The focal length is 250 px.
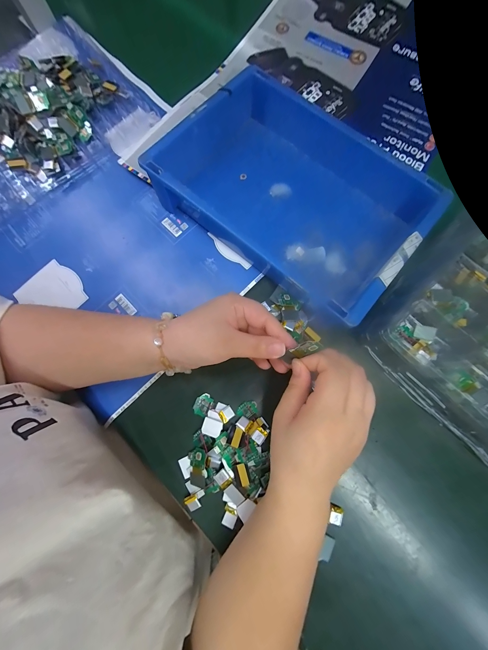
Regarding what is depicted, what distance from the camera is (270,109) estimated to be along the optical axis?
350 mm

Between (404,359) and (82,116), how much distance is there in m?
0.527

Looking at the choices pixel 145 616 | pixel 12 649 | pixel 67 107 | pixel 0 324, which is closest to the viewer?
pixel 12 649

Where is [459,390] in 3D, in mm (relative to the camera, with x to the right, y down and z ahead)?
(217, 66, 251)

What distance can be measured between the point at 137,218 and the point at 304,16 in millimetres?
481

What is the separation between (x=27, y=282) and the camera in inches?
13.07

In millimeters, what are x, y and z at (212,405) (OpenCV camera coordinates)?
(-37, 95, 296)

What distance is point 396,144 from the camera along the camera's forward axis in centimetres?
38.4

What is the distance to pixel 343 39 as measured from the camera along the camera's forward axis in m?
0.430

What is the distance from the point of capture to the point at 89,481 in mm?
194

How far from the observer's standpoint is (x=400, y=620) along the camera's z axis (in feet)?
0.835

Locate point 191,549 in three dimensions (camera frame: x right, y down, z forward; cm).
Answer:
(-5.8, 24.9, 27.7)

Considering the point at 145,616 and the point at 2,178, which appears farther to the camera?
the point at 2,178

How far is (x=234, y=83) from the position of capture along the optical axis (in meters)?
0.324

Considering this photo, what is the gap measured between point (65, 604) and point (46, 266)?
347mm

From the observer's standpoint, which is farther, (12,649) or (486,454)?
(486,454)

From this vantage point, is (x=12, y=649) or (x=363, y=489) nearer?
(x=12, y=649)

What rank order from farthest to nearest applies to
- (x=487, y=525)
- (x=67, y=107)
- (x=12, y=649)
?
1. (x=67, y=107)
2. (x=487, y=525)
3. (x=12, y=649)

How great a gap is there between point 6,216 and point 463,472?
2.209 feet

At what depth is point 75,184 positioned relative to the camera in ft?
1.181

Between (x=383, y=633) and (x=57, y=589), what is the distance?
314mm

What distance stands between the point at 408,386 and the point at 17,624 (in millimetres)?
352

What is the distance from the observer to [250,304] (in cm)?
23.9
